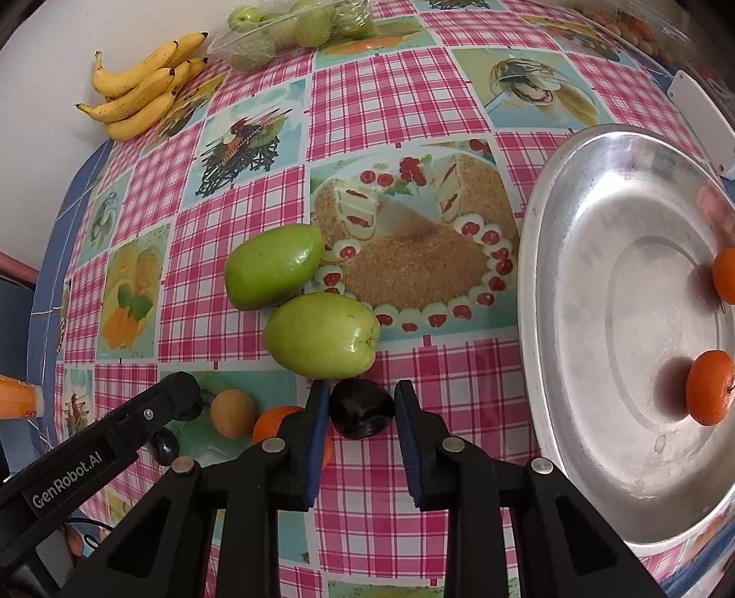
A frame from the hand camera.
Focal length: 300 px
- Work out which of pixel x=172, y=98 and pixel x=264, y=358 is closer to the camera.
- pixel x=264, y=358
- How far does the camera sit from pixel x=363, y=460, in m?
- 0.127 m
- Camera distance of pixel x=252, y=559, in m?
- 0.037 m
- What's the distance from my viewpoint to pixel x=155, y=499, in m?
- 0.046 m
- Give me the depth of pixel x=269, y=289. [m]
- 0.135 m
- How far is pixel x=298, y=261 from me, looking through this camera, in m?
- 0.136 m
- What is the true 3D distance from pixel x=298, y=261 to pixel x=252, y=559, in m?
- 0.120 m
